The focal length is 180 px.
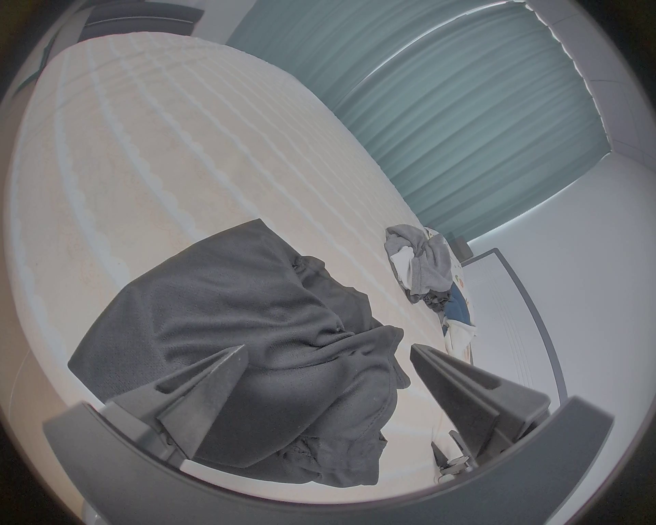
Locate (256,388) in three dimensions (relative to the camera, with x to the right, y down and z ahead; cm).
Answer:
(-5.5, 9.8, 11.4)

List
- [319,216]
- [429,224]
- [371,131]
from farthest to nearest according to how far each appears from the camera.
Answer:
[429,224], [371,131], [319,216]

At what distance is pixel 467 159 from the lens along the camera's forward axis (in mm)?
1075

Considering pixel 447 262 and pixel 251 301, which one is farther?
pixel 447 262

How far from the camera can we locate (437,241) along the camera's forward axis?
46.1 centimetres

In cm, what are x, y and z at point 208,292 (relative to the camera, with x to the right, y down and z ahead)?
(-9.4, 2.3, 12.3)

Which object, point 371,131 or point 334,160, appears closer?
point 334,160

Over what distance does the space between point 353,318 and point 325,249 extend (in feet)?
0.36

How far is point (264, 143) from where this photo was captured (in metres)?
0.28

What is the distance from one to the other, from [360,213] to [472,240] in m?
1.63

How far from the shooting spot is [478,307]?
2.922 ft

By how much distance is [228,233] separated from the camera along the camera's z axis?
0.16 m

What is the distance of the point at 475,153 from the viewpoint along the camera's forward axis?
1014mm

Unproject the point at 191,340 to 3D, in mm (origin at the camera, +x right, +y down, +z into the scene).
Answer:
(-96, 55, 100)

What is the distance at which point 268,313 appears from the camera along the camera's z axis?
0.490ft

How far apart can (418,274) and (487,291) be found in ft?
3.29

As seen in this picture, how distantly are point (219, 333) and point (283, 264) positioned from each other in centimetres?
8.9

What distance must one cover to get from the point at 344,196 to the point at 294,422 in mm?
421

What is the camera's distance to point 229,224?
174 mm

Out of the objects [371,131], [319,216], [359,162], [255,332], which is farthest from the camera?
[371,131]

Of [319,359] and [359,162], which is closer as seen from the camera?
[319,359]

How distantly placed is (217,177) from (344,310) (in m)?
0.23

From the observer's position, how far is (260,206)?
0.22 m
